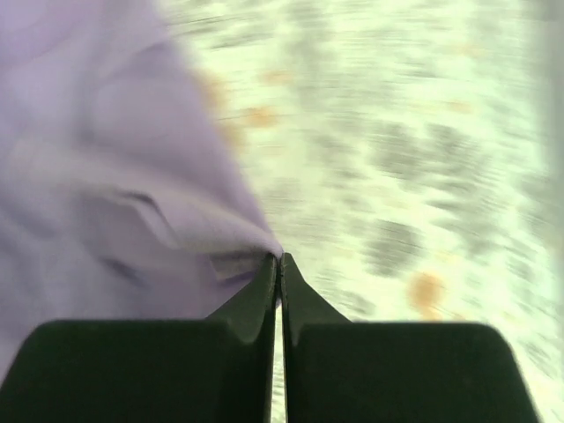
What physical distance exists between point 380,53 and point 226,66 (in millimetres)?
150

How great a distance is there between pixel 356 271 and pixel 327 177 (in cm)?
9.6

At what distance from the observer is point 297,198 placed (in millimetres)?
315

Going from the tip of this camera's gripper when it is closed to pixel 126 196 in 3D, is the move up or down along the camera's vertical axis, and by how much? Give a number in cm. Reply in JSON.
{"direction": "up", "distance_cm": 3.3}

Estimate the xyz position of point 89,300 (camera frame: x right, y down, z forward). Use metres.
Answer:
(-0.147, 0.064, 0.261)

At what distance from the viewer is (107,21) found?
0.859 ft

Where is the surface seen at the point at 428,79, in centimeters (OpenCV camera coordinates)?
(14.8, -13.7, 34.7)

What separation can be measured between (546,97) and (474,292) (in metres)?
0.239

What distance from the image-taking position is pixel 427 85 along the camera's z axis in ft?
1.138

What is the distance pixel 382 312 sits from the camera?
346mm

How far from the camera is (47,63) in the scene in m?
0.252

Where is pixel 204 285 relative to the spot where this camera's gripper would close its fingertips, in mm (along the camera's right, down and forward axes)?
(-54, 31, 97)

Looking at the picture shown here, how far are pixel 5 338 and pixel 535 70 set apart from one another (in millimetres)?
568

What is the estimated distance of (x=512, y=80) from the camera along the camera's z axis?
37.6 centimetres

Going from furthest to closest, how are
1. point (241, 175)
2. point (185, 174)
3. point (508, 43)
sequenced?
1. point (508, 43)
2. point (241, 175)
3. point (185, 174)

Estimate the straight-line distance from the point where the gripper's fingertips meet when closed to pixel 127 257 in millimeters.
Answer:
158

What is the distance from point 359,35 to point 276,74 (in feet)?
0.304

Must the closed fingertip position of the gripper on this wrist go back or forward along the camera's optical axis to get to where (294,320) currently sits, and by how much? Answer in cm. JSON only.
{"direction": "back", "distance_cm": 7.2}

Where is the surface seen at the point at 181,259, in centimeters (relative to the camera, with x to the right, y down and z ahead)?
(-7.1, 3.1, 24.5)

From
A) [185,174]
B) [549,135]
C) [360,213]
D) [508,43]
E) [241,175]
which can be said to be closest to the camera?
[185,174]

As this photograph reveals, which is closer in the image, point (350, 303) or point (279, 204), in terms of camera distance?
point (279, 204)

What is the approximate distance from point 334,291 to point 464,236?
0.522 ft

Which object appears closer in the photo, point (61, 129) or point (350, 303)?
point (61, 129)

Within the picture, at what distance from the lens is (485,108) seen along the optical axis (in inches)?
14.49

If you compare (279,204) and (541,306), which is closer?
(279,204)

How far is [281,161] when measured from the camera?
0.310 metres

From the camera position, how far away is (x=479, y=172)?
14.57 inches
